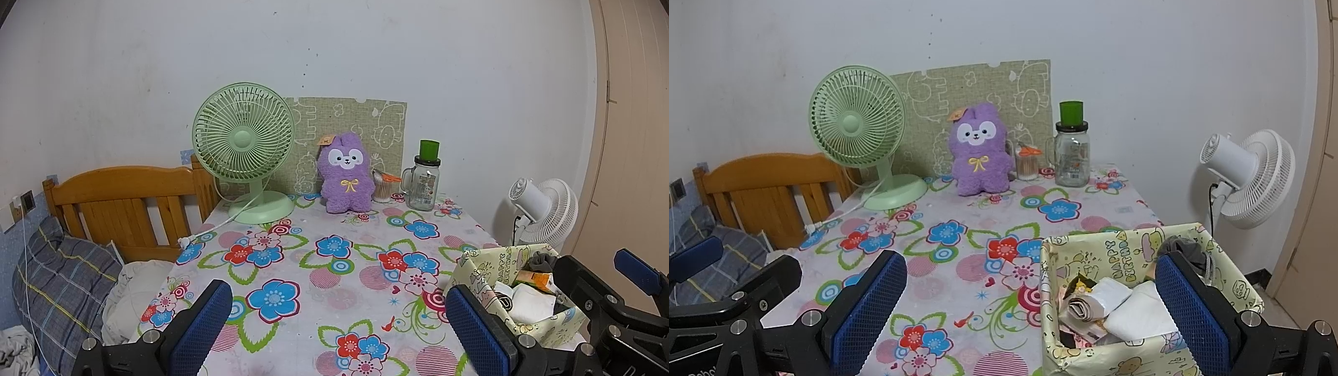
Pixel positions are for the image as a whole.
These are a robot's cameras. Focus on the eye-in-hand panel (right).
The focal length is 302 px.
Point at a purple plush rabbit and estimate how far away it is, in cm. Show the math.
Position in the image: (979, 151)
Edges: (950, 152), (1004, 147)
Span in the image = √((1004 − 950)² + (152 − 147)²) = 54 px
Actual span ≈ 12.6 cm
Depth = focal length × actual span ÷ span in the image = 302 × 12.6 ÷ 54 = 70.5 cm
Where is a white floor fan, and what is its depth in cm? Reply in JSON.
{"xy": [1248, 170], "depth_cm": 63.7}
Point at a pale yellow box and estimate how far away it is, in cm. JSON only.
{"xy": [1130, 370], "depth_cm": 18.3}
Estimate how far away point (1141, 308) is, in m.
0.259
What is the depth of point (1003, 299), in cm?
36.6
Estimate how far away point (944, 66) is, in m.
0.703
